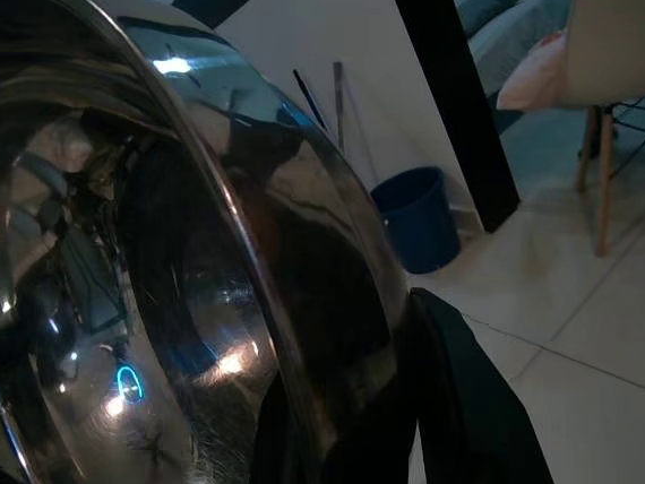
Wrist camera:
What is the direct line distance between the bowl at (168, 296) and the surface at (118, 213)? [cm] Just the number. 3.6
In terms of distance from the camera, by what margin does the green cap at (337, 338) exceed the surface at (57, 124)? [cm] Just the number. Not in this picture
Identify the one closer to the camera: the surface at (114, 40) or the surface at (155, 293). surface at (114, 40)
